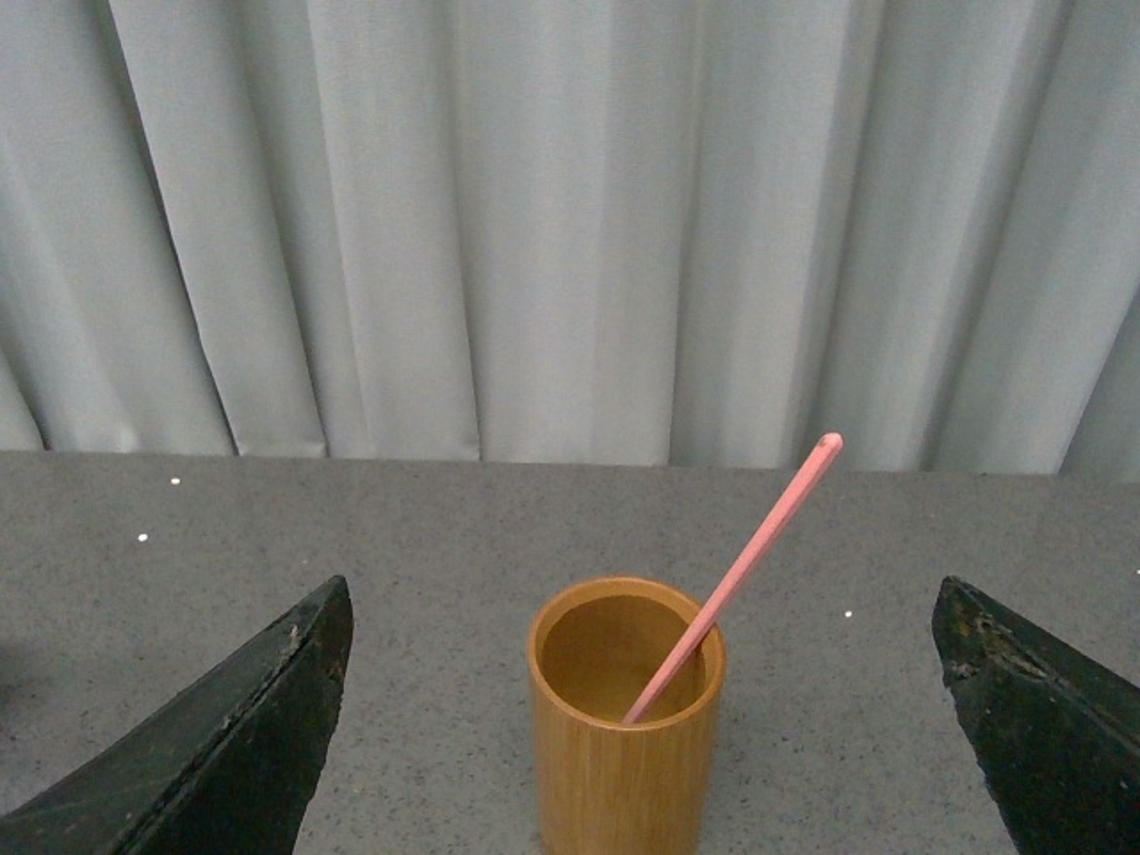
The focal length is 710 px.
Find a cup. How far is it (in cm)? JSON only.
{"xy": [624, 788], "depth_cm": 27.6}
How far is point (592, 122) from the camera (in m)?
0.496
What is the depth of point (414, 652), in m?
0.454
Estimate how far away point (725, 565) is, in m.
0.526
